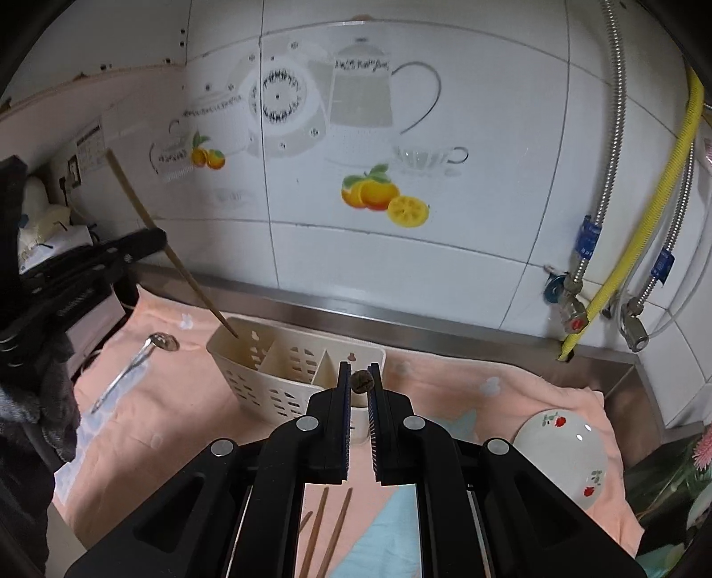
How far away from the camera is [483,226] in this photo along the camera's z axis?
27.2cm

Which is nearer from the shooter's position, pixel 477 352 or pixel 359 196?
pixel 359 196

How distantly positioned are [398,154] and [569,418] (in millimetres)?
453

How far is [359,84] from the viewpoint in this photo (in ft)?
0.69

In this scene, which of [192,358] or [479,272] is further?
[192,358]

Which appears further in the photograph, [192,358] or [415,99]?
[192,358]

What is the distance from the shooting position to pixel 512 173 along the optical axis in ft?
0.74

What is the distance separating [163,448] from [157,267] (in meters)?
0.35

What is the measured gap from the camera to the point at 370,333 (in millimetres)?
377

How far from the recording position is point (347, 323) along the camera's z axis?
0.38 m

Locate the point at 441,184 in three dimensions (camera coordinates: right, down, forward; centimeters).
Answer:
(9.0, -12.3, 25.8)

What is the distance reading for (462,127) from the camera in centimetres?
21.3

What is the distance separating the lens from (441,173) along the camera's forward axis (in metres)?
0.25

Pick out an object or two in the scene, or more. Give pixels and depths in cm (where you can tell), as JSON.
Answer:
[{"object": "cream utensil caddy", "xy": [285, 378]}, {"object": "peach towel", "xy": [187, 400], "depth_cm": 35.8}, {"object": "metal spoon", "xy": [134, 365], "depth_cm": 38.0}, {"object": "white dish", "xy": [561, 449], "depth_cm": 28.5}]

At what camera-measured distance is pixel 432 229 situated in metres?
0.29

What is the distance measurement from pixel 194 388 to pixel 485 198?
1.605 ft

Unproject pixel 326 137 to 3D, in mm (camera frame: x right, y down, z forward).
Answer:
(-31, -176, 254)

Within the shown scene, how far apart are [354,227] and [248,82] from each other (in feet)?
0.74
